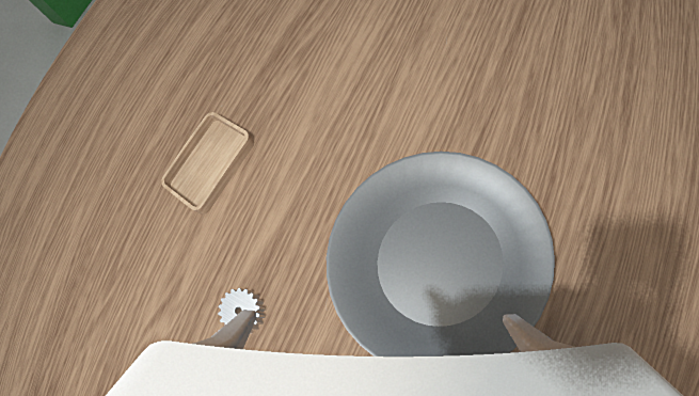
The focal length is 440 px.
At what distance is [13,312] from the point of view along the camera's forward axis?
0.483 metres

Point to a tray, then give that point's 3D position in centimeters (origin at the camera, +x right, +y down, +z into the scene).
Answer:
(207, 162), at (-15.9, -3.8, 47.5)

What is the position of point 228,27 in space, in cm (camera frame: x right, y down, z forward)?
(-16.2, -22.5, 53.9)

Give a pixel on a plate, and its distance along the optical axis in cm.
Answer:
(439, 257), 39.2 cm

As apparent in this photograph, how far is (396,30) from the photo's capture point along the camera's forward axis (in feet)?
1.580

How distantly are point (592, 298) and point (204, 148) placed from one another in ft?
1.425

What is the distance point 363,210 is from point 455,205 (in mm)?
86

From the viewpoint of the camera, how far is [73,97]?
57.3 centimetres

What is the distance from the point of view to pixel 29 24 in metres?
1.959

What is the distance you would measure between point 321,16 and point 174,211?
0.292m

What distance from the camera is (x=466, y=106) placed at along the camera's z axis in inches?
17.13

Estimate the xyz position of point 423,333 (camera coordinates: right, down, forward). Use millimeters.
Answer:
(64, 120, 371)

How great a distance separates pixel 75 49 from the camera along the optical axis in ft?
2.004

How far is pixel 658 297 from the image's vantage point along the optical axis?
33.6cm

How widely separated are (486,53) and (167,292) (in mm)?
434

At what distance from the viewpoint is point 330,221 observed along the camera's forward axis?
0.428 m

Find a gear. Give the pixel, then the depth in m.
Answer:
[239, 303], 0.404 m
